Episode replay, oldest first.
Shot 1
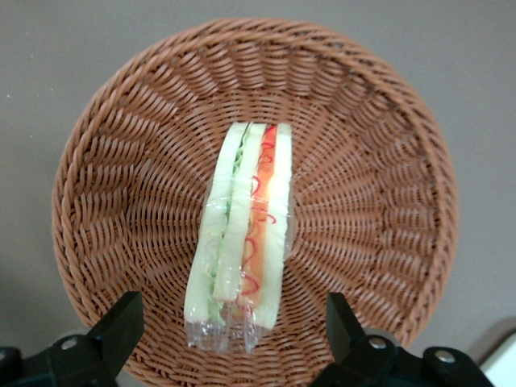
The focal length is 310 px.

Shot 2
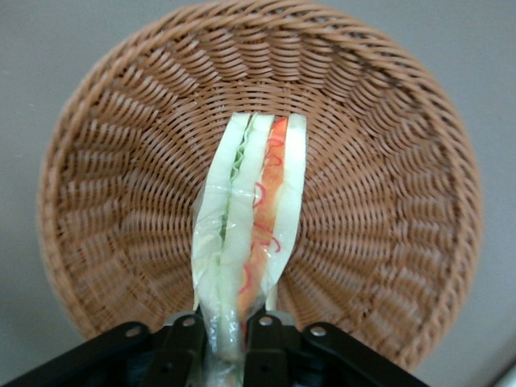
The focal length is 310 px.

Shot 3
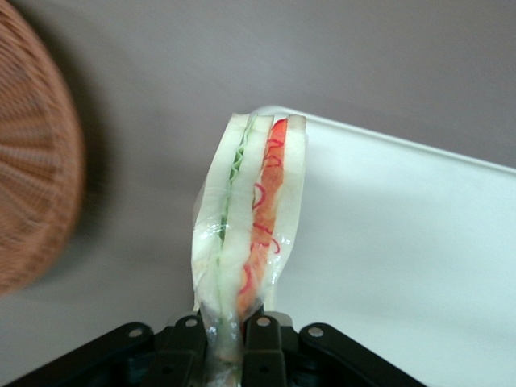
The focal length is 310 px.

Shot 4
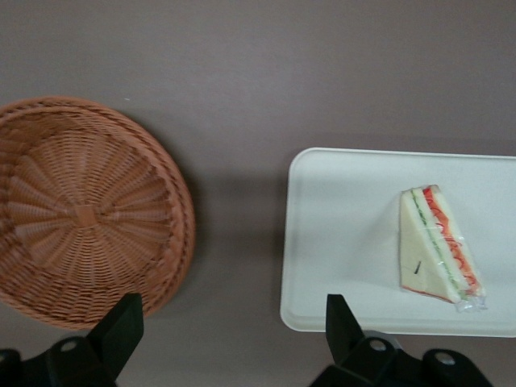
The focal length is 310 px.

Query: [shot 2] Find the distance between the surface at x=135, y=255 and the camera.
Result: 25.6 centimeters
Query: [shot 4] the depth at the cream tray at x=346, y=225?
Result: 42.8 centimeters
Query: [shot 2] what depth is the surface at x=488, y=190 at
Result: 25.1 centimeters
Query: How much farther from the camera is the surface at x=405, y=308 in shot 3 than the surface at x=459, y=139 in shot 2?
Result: 13.8 centimeters
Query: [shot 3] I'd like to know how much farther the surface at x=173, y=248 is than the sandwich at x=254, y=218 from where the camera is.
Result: 17.1 centimeters
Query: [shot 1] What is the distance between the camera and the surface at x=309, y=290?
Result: 27.4 centimeters
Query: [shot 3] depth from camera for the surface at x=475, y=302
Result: 31.9 centimeters
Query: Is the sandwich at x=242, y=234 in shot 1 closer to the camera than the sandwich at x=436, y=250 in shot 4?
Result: yes
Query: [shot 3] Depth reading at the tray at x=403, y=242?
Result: 30.6 centimeters
